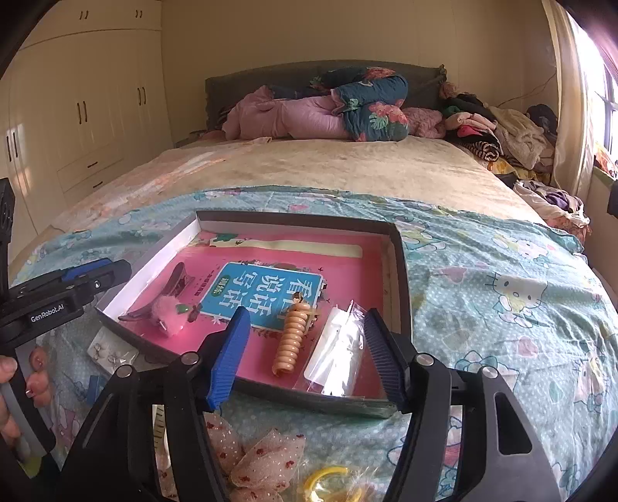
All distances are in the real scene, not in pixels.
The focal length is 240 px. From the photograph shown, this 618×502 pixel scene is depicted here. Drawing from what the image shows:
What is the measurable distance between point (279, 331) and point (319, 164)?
0.547 metres

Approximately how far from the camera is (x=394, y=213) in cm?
38.2

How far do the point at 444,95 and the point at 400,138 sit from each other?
2.970 ft

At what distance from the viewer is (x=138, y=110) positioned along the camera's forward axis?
1716 mm

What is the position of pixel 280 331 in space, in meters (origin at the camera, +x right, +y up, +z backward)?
(-0.023, -0.071, -0.207)

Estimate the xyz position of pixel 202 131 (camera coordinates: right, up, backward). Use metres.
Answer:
(-1.165, 1.357, -2.208)

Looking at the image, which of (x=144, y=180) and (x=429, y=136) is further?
(x=429, y=136)

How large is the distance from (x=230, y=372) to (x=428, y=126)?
167.7 cm

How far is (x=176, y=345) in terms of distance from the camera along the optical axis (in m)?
0.188

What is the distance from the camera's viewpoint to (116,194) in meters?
0.695

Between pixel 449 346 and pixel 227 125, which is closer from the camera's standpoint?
pixel 449 346

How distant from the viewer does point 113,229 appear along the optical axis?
15.22 inches

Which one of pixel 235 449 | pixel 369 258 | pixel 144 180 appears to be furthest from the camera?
pixel 144 180

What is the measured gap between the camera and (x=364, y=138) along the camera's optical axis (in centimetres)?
101.9

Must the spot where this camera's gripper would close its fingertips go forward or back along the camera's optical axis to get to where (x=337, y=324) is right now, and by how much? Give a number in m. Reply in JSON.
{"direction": "forward", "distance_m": 0.054}

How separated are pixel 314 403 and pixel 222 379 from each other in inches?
3.15

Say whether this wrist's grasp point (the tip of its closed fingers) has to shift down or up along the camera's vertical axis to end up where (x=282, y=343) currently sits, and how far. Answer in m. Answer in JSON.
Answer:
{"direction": "down", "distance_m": 0.035}

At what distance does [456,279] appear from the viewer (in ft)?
0.757

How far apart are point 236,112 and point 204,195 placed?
4.475 feet

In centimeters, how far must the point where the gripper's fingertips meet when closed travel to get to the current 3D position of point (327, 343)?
5.3

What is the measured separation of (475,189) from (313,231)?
52.2 cm

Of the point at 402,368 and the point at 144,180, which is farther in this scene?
the point at 144,180

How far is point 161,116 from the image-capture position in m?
2.078

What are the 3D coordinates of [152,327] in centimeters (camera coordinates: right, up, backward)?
(-16.2, -7.8, -20.3)

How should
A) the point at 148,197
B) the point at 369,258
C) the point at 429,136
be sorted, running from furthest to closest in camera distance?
1. the point at 429,136
2. the point at 148,197
3. the point at 369,258

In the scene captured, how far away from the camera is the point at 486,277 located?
0.725ft

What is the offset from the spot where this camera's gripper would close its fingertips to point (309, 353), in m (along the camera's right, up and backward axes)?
(0.001, -0.044, -0.052)
